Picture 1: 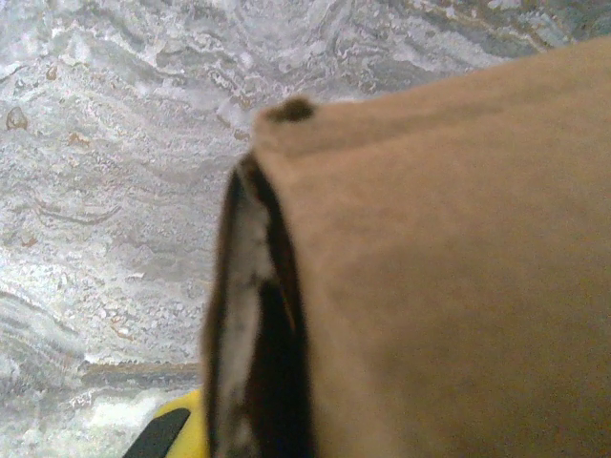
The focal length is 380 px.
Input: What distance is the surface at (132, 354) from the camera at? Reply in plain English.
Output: The range from the camera to the surface at (132, 354) is 0.191 m.
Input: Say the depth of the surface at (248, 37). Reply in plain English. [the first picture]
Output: Measured from the camera, the surface at (248, 37) is 0.211 m away.
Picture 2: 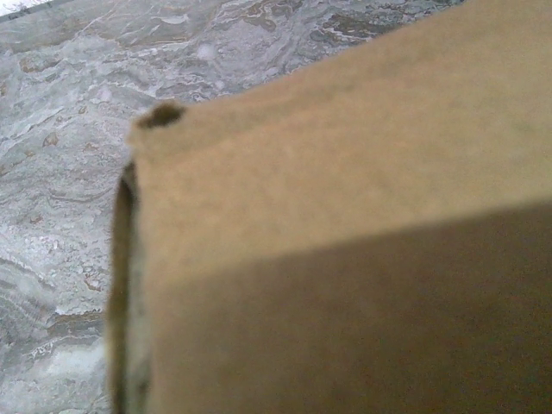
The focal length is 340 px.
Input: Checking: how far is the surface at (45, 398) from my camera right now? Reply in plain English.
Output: The scene depth at the surface at (45, 398) is 0.164 m.
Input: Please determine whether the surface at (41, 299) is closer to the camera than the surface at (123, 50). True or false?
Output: True.
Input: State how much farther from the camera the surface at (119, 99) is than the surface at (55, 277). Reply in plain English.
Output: From the camera, the surface at (119, 99) is more distant than the surface at (55, 277) by 0.073 m.
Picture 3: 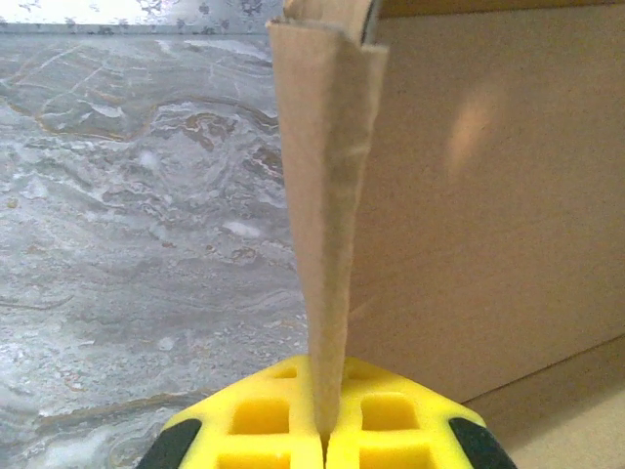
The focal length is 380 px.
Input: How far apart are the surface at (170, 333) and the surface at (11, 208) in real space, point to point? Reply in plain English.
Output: The straight-line distance between the surface at (170, 333) and the surface at (11, 208) is 0.165 m.
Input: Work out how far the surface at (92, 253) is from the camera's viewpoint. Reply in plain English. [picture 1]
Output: The surface at (92, 253) appears at a camera distance of 0.201 m.
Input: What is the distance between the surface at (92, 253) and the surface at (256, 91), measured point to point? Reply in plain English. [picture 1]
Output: The surface at (92, 253) and the surface at (256, 91) are 0.125 m apart.
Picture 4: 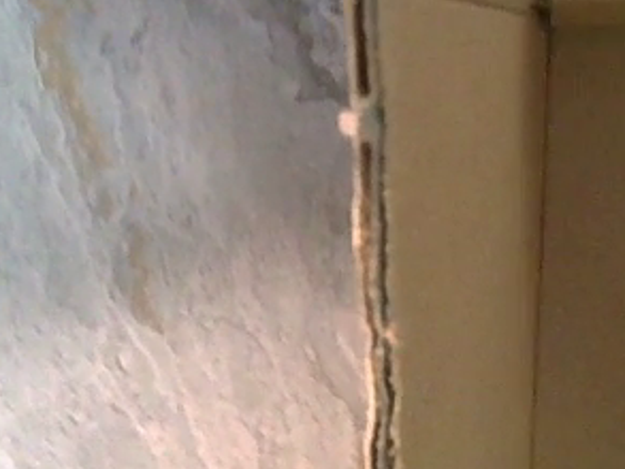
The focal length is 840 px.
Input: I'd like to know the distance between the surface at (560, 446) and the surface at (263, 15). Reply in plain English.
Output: The segment joining the surface at (560, 446) and the surface at (263, 15) has a length of 0.169 m.
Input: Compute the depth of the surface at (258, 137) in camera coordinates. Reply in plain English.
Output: From the viewpoint of this photo, the surface at (258, 137) is 0.281 m away.
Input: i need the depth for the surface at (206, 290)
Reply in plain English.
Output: The camera is separated from the surface at (206, 290) by 0.273 m.
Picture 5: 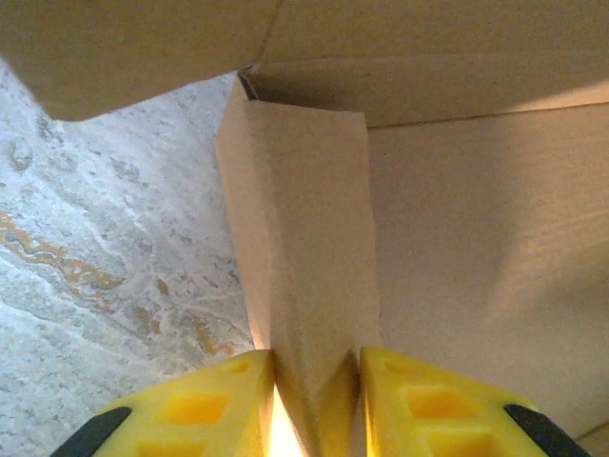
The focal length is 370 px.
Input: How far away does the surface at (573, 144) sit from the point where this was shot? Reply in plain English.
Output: From the lens, the surface at (573, 144) is about 0.157 m away.
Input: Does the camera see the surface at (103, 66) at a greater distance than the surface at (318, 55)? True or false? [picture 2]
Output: True.
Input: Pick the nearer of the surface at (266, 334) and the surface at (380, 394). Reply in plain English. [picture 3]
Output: Between the surface at (266, 334) and the surface at (380, 394), the lens is nearest to the surface at (380, 394).
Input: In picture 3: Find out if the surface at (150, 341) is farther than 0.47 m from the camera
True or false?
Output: False.
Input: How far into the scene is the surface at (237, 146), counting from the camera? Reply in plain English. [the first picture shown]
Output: The surface at (237, 146) sits 0.202 m from the camera.
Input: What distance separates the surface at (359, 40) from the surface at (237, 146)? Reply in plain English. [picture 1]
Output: The distance from the surface at (359, 40) to the surface at (237, 146) is 0.088 m.
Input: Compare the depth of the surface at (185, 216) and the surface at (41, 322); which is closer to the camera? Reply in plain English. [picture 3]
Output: Of the surface at (185, 216) and the surface at (41, 322), the camera is closer to the surface at (41, 322).
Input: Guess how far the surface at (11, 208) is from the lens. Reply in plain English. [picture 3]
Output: From the lens, the surface at (11, 208) is about 0.305 m away.
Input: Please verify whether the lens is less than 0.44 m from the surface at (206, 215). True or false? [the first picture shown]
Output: True.
